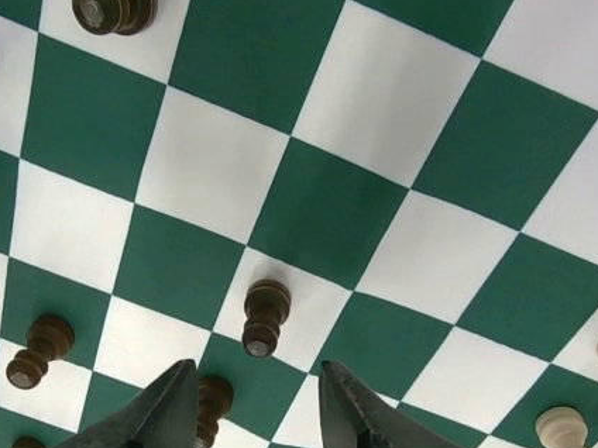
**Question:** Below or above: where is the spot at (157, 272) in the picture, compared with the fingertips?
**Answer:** above

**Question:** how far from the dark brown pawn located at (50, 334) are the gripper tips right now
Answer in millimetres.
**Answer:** 86 mm

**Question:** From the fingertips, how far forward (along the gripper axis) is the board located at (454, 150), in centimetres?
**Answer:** 5.0 cm

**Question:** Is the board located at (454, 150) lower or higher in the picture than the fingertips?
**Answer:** higher

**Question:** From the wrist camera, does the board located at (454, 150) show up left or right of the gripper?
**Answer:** right

